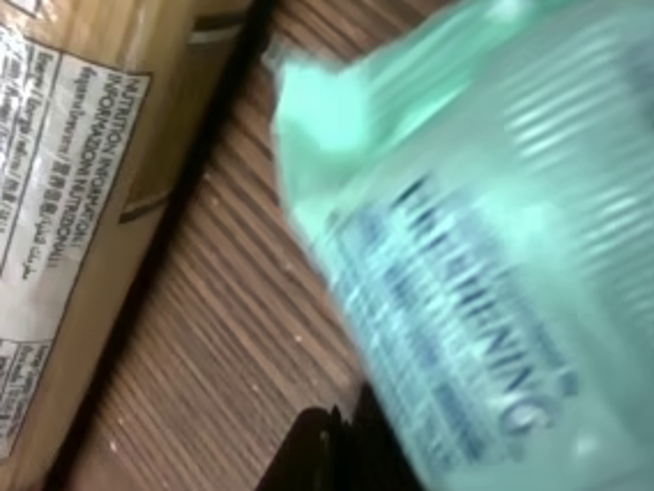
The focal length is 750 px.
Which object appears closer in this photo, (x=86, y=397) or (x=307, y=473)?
(x=307, y=473)

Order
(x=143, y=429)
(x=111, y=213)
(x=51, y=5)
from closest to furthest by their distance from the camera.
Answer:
(x=51, y=5), (x=111, y=213), (x=143, y=429)

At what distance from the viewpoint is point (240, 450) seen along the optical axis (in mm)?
118

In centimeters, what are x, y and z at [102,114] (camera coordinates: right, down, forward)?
(-2.5, -1.5, 8.5)

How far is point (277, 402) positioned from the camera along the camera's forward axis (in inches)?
4.33

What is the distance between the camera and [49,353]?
0.373 feet

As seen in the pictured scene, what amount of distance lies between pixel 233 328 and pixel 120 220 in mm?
24

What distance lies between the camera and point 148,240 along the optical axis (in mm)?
111

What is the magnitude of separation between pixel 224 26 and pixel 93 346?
0.060 m

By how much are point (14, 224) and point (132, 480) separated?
0.066 m

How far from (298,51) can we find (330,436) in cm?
4.6

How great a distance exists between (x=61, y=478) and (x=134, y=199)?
89 mm

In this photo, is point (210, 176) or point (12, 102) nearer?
point (12, 102)

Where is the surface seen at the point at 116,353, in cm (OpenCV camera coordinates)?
(-3.7, 1.9, 13.6)

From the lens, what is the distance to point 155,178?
0.098 metres

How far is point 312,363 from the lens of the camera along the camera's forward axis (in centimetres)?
10.3

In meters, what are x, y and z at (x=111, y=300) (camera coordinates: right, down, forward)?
(-0.032, 0.008, 0.114)

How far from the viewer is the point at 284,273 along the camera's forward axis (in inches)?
4.04

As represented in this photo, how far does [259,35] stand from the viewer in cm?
9.6

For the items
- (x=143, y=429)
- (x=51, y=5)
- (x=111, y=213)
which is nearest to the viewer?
(x=51, y=5)

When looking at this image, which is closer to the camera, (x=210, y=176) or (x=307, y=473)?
(x=307, y=473)

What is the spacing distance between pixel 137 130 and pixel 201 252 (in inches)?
1.17

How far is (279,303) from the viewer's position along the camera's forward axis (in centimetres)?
10.5
